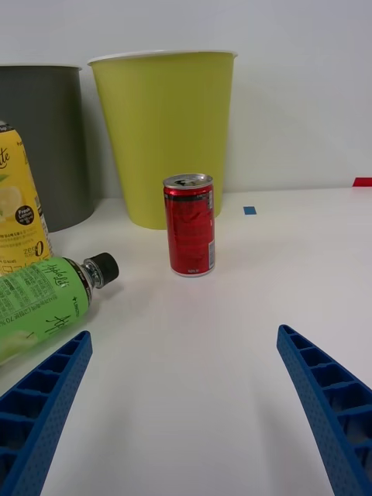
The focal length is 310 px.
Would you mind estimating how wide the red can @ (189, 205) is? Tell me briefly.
48 mm or so.

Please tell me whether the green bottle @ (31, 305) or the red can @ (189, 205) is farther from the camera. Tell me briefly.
Probably the red can.

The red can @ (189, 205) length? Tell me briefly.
It comes to about 111 mm.

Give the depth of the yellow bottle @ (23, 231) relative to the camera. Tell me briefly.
That's 327 mm.

